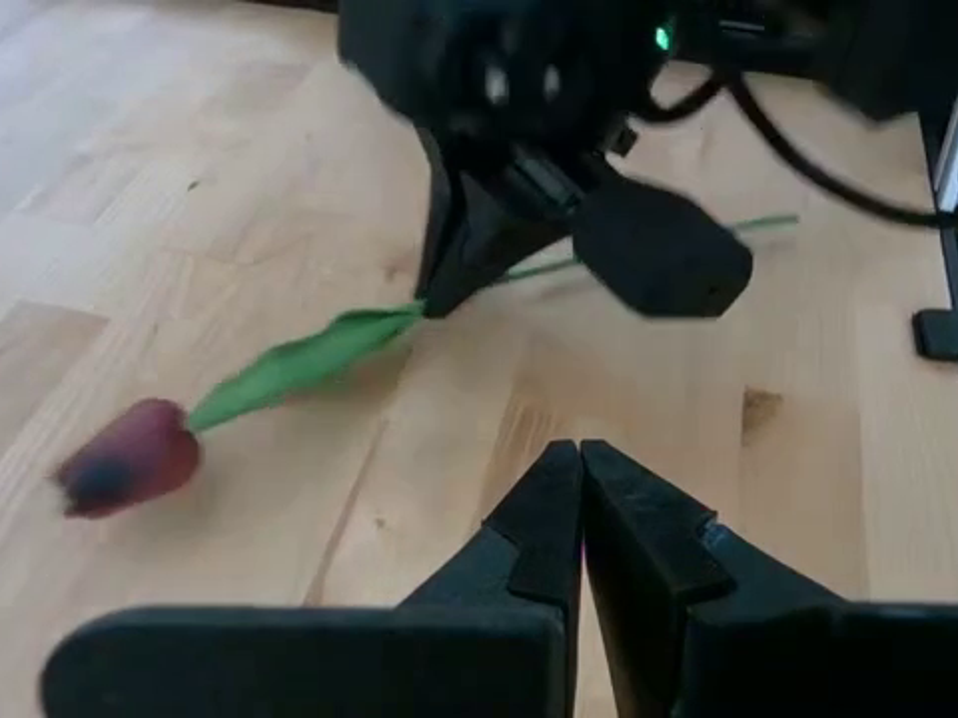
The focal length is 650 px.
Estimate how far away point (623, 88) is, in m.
0.21
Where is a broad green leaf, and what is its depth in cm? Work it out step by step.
Position in the image: (302, 361)
Endpoints: (190, 415), (421, 306)
Size in pixels = sqrt((421 - 190)^2 + (415 - 306)^2) = 255 px
Actual size ≈ 9.8 cm
Distance = focal length * actual size / size in pixels = 650 * 9.8 / 255 = 25.0 cm
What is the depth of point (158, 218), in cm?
33.3
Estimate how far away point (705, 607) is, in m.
0.06
